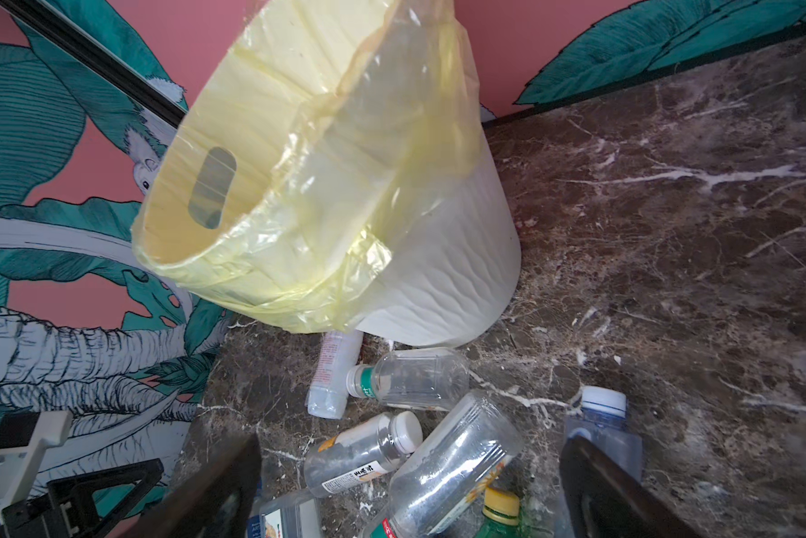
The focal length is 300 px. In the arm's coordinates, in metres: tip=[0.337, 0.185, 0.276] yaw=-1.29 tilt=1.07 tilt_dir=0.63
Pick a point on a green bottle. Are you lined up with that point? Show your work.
Green bottle: at (497, 522)
Spot straight below the gripper: (553, 459)
Gap right in the picture ~ -0.047 m
Gap up in the picture ~ -0.045 m
Picture right, in the arm's axes = (cos(yaw), sin(yaw)) = (cos(-1.29), sin(-1.29)) = (0.277, -0.961)
Picture up, in the arm's axes = (-sin(yaw), cos(yaw)) = (0.961, 0.277)
Move = gap right * picture right + gap up * picture up = -0.047 * (0.277, -0.961) + (-0.045) * (0.961, 0.277) = (-0.056, 0.033) m
Target = tip + move = (0.337, 0.185) + (-0.056, 0.033) = (0.281, 0.218) m
Distance to move = sqrt((-0.056)**2 + 0.033**2) = 0.065 m
Lined up (within 0.02 m)? 0.065 >= 0.02, so no
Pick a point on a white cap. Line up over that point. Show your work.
White cap: at (605, 400)
Spot straight below the gripper: (553, 459)
Gap right in the picture ~ 0.056 m
Gap up in the picture ~ 0.040 m
Picture right, in the arm's axes = (cos(yaw), sin(yaw)) = (cos(-1.29), sin(-1.29)) = (0.277, -0.961)
Picture up, in the arm's axes = (-sin(yaw), cos(yaw)) = (0.961, 0.277)
Move = gap right * picture right + gap up * picture up = 0.056 * (0.277, -0.961) + 0.040 * (0.961, 0.277) = (0.054, -0.043) m
Target = tip + move = (0.337, 0.185) + (0.054, -0.043) = (0.391, 0.142) m
Distance to move = sqrt(0.054**2 + (-0.043)**2) = 0.069 m
Lined up before the move (within 0.02 m)? 0.069 >= 0.02, so no
